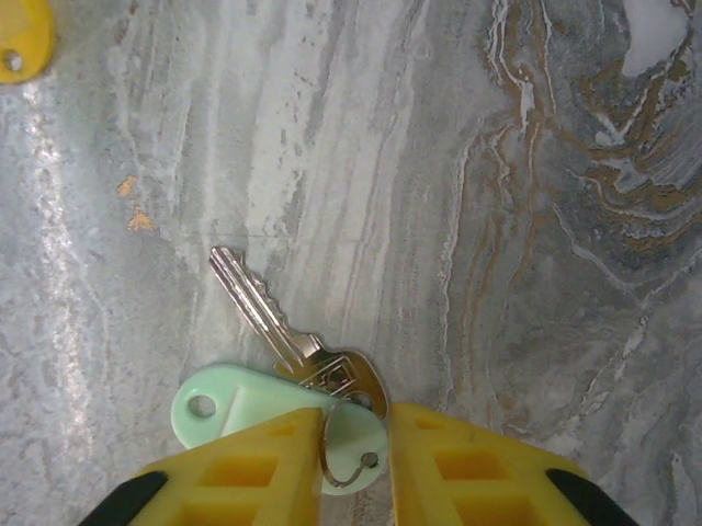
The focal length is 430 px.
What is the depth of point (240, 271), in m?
0.09
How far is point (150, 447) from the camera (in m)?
0.09
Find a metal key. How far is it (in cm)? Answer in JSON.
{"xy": [342, 373], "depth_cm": 9.7}
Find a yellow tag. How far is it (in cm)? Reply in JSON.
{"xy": [25, 19], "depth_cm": 8.0}
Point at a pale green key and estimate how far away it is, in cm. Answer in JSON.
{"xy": [247, 397], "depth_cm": 9.2}
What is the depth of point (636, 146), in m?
0.10
